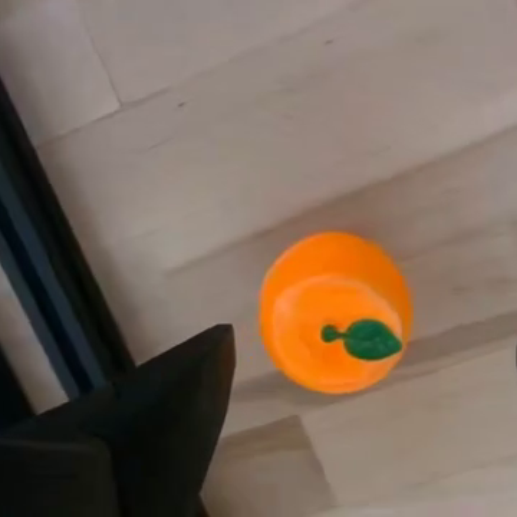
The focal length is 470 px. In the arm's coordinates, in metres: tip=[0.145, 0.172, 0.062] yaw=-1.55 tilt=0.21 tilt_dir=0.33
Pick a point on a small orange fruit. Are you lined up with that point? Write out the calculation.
Small orange fruit: at (338, 315)
Where the gripper would land: (370, 321)
Gap right in the picture: about -0.009 m
Gap up in the picture: about 0.002 m
Picture right, in the arm's axes = (cos(yaw), sin(yaw)) = (cos(-1.55), sin(-1.55)) = (0.021, -1.000)
Picture up, in the arm's axes = (-sin(yaw), cos(yaw)) = (1.000, 0.021)
Move = gap right * picture right + gap up * picture up = -0.009 * (0.021, -1.000) + 0.002 * (1.000, 0.021) = (0.002, 0.009) m
Target = tip + move = (0.145, 0.172) + (0.002, 0.009) = (0.147, 0.181) m
Distance to move = sqrt(0.002^2 + 0.009^2) = 0.009 m
Lined up (within 0.02 m)? 0.009 < 0.02, so yes
